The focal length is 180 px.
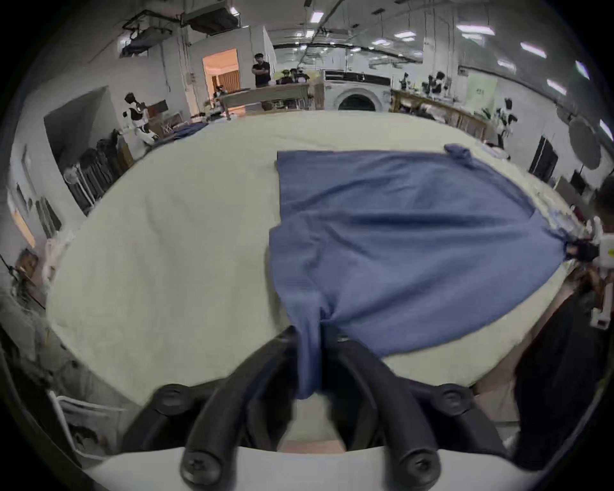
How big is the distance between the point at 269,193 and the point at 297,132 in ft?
1.047

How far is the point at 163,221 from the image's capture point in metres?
0.216

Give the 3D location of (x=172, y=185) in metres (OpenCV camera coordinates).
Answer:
(-0.272, -0.122, 0.290)

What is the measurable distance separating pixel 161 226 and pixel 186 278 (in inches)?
4.81

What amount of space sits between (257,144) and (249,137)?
0.292 feet

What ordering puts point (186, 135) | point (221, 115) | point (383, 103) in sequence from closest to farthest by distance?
point (186, 135) → point (383, 103) → point (221, 115)

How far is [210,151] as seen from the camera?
40.3 cm

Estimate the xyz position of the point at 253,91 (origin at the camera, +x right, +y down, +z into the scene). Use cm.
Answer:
(-42.7, -122.7, 106.3)

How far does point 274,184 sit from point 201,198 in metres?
0.116

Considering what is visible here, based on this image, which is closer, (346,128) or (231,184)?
(231,184)

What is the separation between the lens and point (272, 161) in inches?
12.11

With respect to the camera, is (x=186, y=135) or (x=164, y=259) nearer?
(x=164, y=259)

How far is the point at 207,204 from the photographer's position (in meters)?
0.231

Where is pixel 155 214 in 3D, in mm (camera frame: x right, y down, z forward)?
(-251, -51, 231)

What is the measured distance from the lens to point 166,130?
2.690 m

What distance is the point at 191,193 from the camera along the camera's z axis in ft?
0.848

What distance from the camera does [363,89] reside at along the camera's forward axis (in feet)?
3.505

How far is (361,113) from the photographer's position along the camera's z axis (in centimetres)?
72.7

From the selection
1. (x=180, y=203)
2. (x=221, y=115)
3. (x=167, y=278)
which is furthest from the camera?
(x=221, y=115)

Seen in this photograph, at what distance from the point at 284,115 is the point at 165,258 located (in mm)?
807

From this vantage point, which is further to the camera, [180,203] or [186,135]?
[186,135]

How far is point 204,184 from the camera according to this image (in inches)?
10.70

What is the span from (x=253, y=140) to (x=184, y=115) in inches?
232.08
